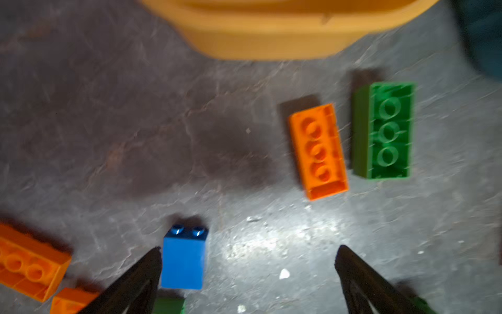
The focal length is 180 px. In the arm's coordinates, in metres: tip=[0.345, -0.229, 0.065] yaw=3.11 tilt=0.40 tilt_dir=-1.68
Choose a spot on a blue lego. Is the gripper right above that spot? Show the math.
Blue lego: at (183, 251)
Going straight down, the gripper lands at: (245, 215)
Offset right in the image ≈ -0.047 m
Offset up in the image ≈ -0.020 m
Image right, in the arm's axes = (cos(yaw), sin(yaw)) = (cos(3.11), sin(3.11)) = (-1.000, 0.032)
Image up, in the arm's axes = (-sin(yaw), cos(yaw)) = (-0.032, -1.000)
Move = offset right · image right + offset up · image up = -0.047 · (-1.000, 0.032) + (-0.020) · (-0.032, -1.000) = (0.048, 0.018) m
Goal = tip + move = (0.345, -0.229) + (0.048, 0.018) = (0.393, -0.211) m
Distance to move = √(0.048² + 0.018²) = 0.051 m
Lined up (within 0.02 m)? 0.051 ≥ 0.02, so no
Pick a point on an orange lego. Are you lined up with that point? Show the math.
Orange lego: at (312, 123)
Going straight down, the gripper lands at: (245, 215)
Offset right in the image ≈ 0.051 m
Offset up in the image ≈ 0.071 m
Image right, in the arm's axes = (cos(yaw), sin(yaw)) = (cos(3.11), sin(3.11)) = (-1.000, 0.032)
Image up, in the arm's axes = (-sin(yaw), cos(yaw)) = (-0.032, -1.000)
Move = offset right · image right + offset up · image up = 0.051 · (-1.000, 0.032) + 0.071 · (-0.032, -1.000) = (-0.053, -0.069) m
Goal = tip + move = (0.345, -0.229) + (-0.053, -0.069) = (0.292, -0.298) m
Distance to move = √((-0.053)² + (-0.069)²) = 0.087 m
Lined up (within 0.02 m)? 0.087 ≥ 0.02, so no
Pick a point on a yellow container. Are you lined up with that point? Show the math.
Yellow container: at (236, 29)
Going straight down, the gripper lands at: (245, 215)
Offset right in the image ≈ -0.005 m
Offset up in the image ≈ 0.101 m
Image right, in the arm's axes = (cos(yaw), sin(yaw)) = (cos(3.11), sin(3.11)) = (-1.000, 0.032)
Image up, in the arm's axes = (-sin(yaw), cos(yaw)) = (-0.032, -1.000)
Move = offset right · image right + offset up · image up = -0.005 · (-1.000, 0.032) + 0.101 · (-0.032, -1.000) = (0.002, -0.101) m
Goal = tip + move = (0.345, -0.229) + (0.002, -0.101) = (0.347, -0.330) m
Distance to move = √(0.002² + (-0.101)²) = 0.101 m
Lined up (within 0.02 m)? 0.101 ≥ 0.02, so no
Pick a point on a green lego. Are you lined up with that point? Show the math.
Green lego: at (382, 107)
Going straight down, the gripper lands at: (245, 215)
Offset right in the image ≈ 0.097 m
Offset up in the image ≈ 0.081 m
Image right, in the arm's axes = (cos(yaw), sin(yaw)) = (cos(3.11), sin(3.11)) = (-1.000, 0.032)
Image up, in the arm's axes = (-sin(yaw), cos(yaw)) = (-0.032, -1.000)
Move = offset right · image right + offset up · image up = 0.097 · (-1.000, 0.032) + 0.081 · (-0.032, -1.000) = (-0.100, -0.078) m
Goal = tip + move = (0.345, -0.229) + (-0.100, -0.078) = (0.245, -0.307) m
Distance to move = √((-0.100)² + (-0.078)²) = 0.127 m
Lined up (within 0.02 m)? 0.127 ≥ 0.02, so no
